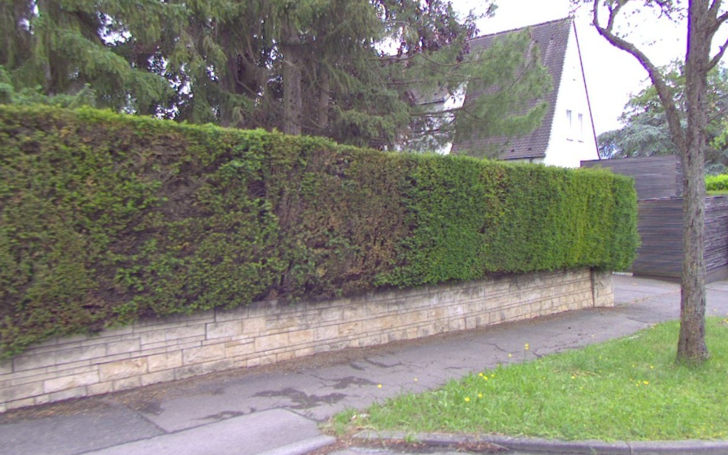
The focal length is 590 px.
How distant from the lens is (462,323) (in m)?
8.61

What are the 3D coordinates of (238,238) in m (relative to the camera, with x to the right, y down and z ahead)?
(-1.21, 0.10, 5.57)

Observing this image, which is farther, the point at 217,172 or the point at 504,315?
the point at 504,315

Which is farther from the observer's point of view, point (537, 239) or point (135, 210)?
point (537, 239)

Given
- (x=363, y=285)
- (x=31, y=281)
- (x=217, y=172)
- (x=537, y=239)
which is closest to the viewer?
(x=31, y=281)

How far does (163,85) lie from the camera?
6721 mm

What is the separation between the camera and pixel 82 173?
443cm

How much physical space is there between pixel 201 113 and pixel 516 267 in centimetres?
512

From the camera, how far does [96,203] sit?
452 cm

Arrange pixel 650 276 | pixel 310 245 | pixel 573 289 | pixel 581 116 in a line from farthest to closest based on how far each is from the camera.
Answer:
1. pixel 581 116
2. pixel 650 276
3. pixel 573 289
4. pixel 310 245

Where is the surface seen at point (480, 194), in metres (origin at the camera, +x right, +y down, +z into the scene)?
(1.56, -0.43, 8.16)

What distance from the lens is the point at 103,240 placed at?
180 inches

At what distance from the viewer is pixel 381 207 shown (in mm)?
6915

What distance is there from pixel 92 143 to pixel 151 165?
56cm

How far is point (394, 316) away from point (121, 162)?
160 inches

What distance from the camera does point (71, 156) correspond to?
4.35 metres

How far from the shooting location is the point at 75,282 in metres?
4.46

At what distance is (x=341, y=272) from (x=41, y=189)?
3.31 m

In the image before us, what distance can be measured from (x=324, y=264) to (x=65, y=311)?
8.90ft

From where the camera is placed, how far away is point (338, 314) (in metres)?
6.86

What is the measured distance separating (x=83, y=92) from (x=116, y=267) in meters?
2.50

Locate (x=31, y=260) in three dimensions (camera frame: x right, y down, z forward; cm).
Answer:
(-249, 24, 423)

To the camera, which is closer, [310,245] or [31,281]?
[31,281]
